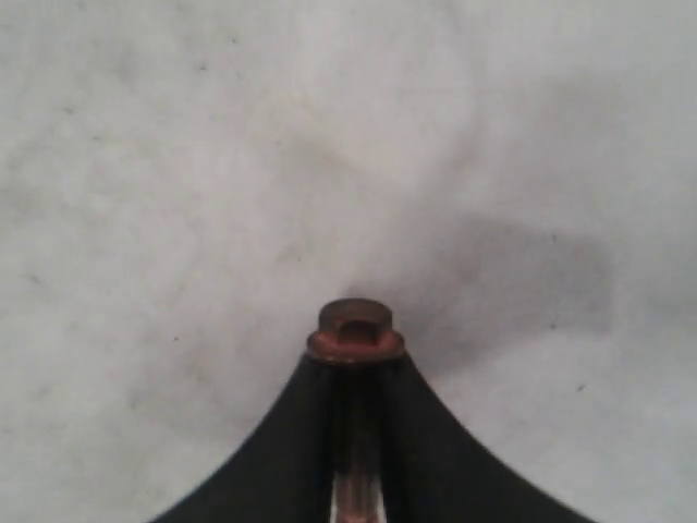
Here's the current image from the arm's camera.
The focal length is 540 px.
Grasp planning: width of the rusty bolt (inches)? Just the number. -> 0.7
